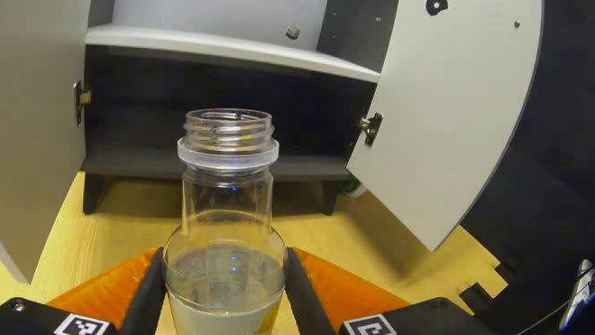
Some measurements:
> the point at <406, 134> or the point at <50, 217> nearer to camera
point at <50, 217>
> Distance of the wooden tabletop at <101, 234> from the lens in inches?
12.7
> I want to know how far the point at <468, 198> is from the camera. Report lengths in inches.
11.8
